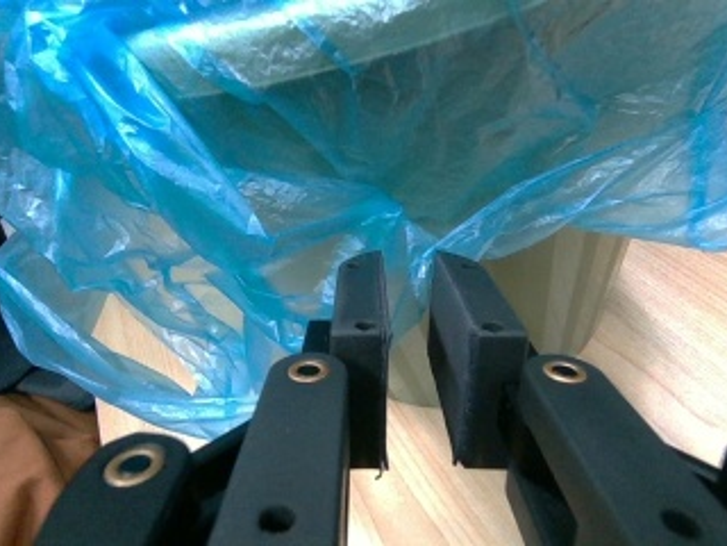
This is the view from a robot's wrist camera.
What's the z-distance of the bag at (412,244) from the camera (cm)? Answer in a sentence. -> Relative to the camera, the bag at (412,244) sits at a depth of 10.6 centimeters.
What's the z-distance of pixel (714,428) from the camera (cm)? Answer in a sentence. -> Relative to the camera, pixel (714,428) sits at a depth of 19.8 centimeters.
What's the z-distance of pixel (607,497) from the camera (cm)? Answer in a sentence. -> Relative to the camera, pixel (607,497) sits at a depth of 4.9 centimeters.
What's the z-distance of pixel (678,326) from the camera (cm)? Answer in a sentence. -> Relative to the camera, pixel (678,326) sits at a depth of 22.8 centimeters.
